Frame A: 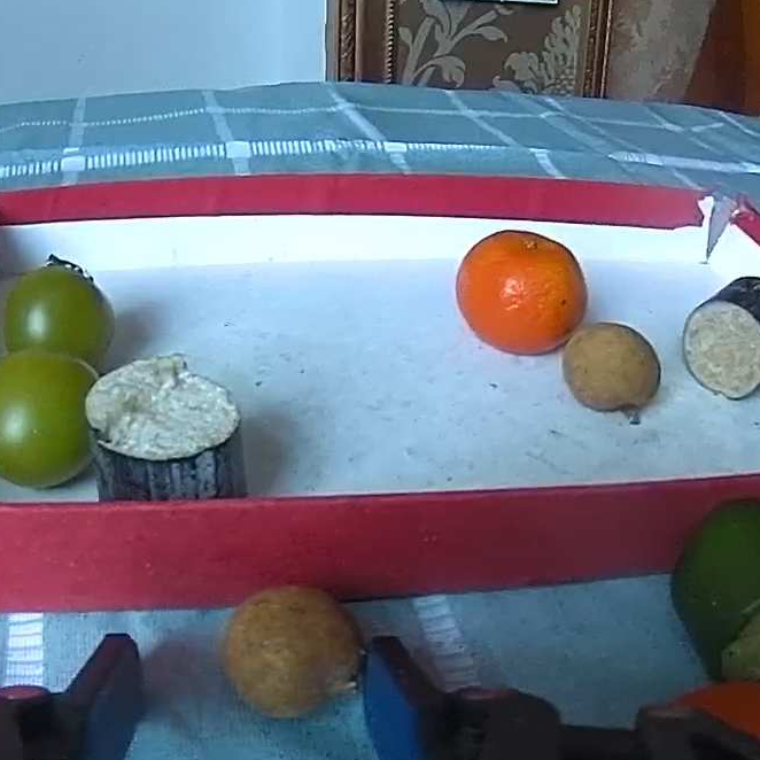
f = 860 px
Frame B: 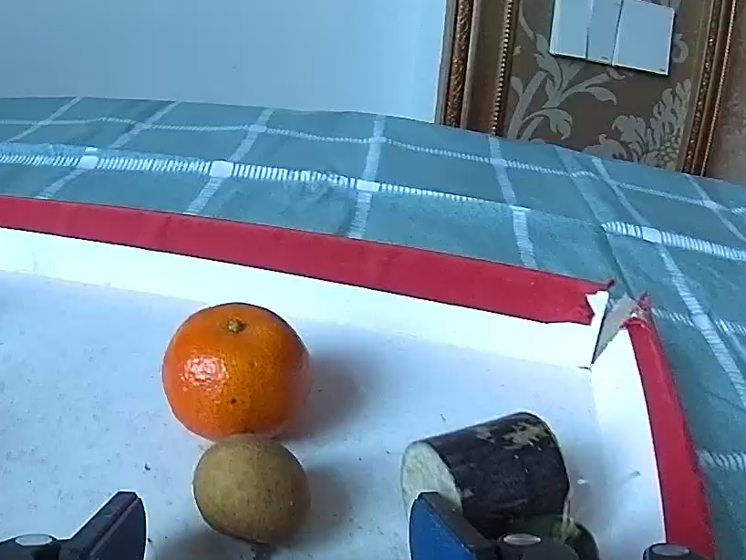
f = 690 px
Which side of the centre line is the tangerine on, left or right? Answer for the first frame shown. right
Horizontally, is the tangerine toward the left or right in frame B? left
